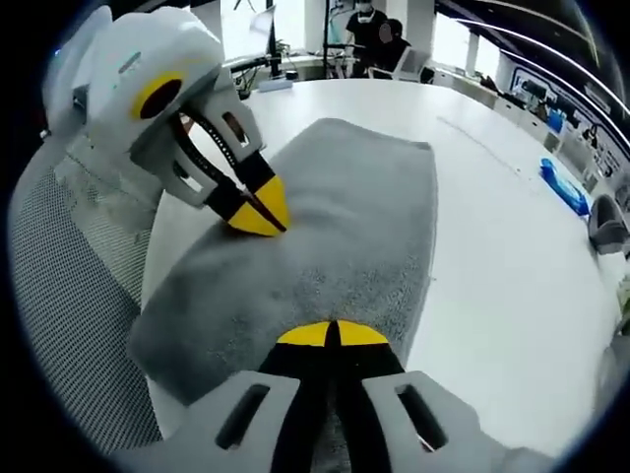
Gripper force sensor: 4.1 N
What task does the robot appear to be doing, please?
Handling a grey towel, perhaps to fold it.

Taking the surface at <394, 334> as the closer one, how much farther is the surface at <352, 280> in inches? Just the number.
0.9

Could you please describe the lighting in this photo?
The scene is brightly lit, with strong light coming from the windows in the background.

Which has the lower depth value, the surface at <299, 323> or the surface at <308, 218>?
surface at <299, 323>

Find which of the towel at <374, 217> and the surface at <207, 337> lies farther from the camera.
towel at <374, 217>

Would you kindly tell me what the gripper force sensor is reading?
4.1 N

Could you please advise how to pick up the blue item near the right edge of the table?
Grip it gently around its middle.

